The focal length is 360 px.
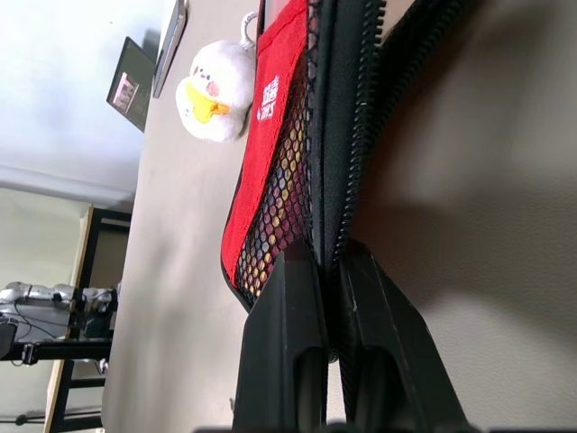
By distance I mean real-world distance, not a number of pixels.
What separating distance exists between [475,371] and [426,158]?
6.1cm

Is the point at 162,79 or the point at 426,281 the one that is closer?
the point at 426,281

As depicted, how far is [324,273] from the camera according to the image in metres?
0.078

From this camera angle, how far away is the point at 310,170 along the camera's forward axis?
7.8cm

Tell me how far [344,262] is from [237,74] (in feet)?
0.644

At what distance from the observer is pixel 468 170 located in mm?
98

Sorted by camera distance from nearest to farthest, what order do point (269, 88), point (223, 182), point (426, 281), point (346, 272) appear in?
point (346, 272), point (426, 281), point (269, 88), point (223, 182)

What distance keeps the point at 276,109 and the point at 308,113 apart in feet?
0.229

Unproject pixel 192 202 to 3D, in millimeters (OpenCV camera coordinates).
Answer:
(-89, -14, 340)

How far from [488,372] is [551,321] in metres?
0.020

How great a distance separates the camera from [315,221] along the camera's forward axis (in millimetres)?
78

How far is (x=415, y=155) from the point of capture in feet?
0.370

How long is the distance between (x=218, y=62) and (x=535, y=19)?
0.186m

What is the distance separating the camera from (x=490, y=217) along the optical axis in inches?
3.59

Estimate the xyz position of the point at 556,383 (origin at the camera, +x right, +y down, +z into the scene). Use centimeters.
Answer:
(5.9, 3.6, 7.7)

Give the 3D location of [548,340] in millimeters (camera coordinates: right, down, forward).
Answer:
(59, 28, 79)

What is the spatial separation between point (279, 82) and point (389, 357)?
11.9 cm

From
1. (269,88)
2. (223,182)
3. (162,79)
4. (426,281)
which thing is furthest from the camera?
(162,79)

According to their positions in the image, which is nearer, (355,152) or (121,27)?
(355,152)

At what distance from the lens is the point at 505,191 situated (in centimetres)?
8.9

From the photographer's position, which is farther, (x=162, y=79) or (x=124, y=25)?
(x=124, y=25)

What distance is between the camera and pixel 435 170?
0.106 metres

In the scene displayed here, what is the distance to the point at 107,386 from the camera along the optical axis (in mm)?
620
